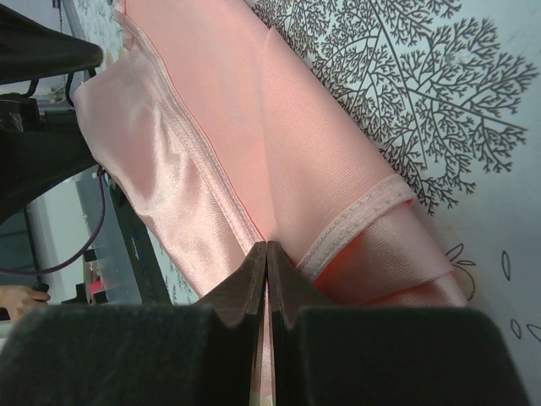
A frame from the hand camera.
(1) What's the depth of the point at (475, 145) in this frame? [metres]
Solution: 0.080 metres.
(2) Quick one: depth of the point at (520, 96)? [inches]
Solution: I'd say 2.8 inches.
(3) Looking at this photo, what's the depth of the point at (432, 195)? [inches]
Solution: Depth: 3.6 inches.
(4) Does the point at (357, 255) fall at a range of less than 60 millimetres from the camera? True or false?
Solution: false
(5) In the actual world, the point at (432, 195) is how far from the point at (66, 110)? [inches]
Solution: Straight line: 17.6 inches.
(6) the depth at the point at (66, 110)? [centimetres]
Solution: I'd say 40.6 centimetres.
